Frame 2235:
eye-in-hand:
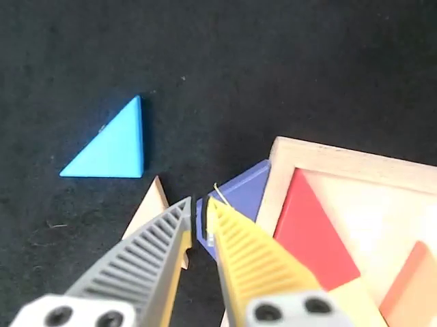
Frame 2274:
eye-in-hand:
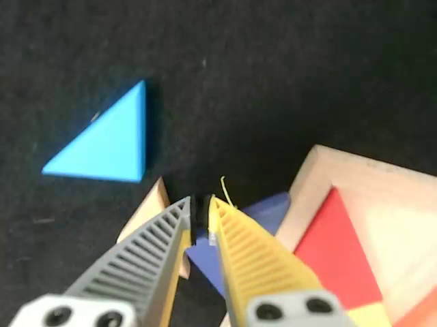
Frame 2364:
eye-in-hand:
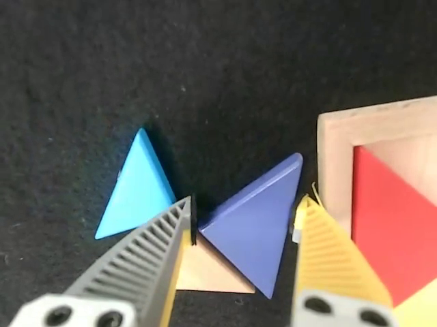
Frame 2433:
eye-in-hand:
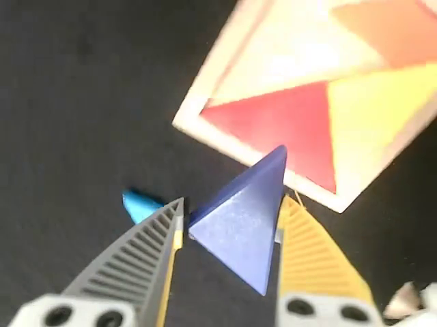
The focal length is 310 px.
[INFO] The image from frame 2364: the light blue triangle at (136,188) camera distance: 0.110 m
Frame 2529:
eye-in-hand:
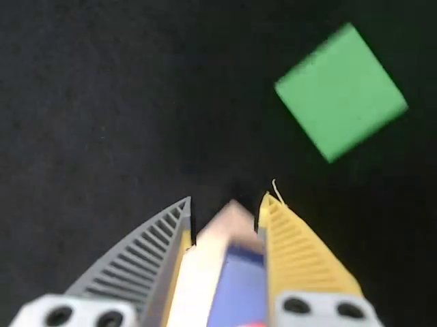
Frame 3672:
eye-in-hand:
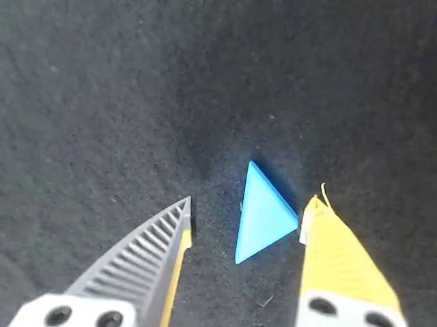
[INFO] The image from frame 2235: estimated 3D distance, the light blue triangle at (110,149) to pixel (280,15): 0.084 m
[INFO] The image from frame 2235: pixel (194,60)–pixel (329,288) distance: 0.127 m
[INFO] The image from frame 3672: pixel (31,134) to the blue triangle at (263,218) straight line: 0.102 m
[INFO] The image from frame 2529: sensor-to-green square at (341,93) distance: 0.112 m
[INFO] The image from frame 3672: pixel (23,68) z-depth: 0.116 m
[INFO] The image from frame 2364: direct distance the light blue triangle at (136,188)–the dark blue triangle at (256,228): 0.048 m
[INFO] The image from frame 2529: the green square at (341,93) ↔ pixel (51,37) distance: 0.116 m
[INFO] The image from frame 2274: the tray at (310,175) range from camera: 0.109 m
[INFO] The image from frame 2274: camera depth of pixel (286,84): 0.096 m
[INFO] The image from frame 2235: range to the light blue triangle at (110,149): 0.127 m
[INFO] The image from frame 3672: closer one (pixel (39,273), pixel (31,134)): pixel (31,134)
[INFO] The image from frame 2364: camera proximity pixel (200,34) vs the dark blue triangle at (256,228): pixel (200,34)
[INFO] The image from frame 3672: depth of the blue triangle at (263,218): 0.134 m
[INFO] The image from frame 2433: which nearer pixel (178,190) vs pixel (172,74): pixel (172,74)
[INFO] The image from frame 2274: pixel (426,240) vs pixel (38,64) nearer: pixel (38,64)
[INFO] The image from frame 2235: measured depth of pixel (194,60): 0.122 m
